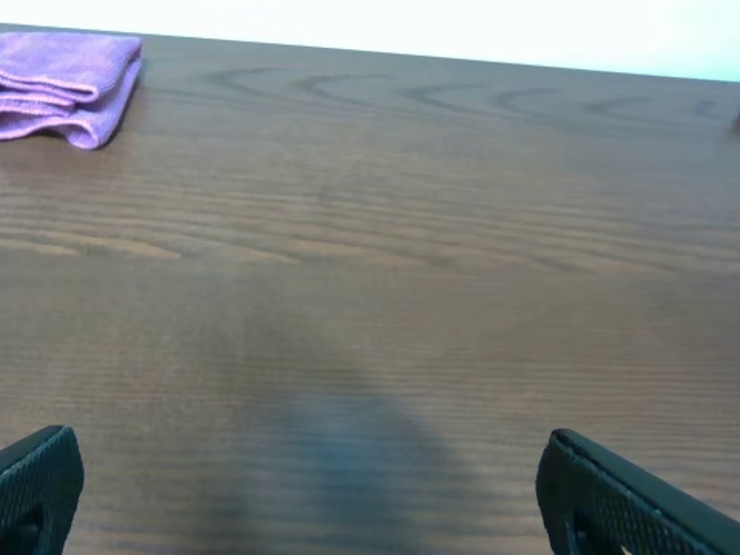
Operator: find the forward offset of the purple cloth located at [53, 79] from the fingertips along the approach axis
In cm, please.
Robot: 32.2 centimeters from the fingertips.
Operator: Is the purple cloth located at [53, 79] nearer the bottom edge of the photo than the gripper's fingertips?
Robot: No.
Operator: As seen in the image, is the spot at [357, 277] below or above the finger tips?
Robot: The spot at [357, 277] appears above the finger tips in the image.
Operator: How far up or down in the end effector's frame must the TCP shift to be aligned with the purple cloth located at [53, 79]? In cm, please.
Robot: Move 4.3 centimeters up.
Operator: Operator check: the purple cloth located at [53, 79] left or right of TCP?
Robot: The answer is left.
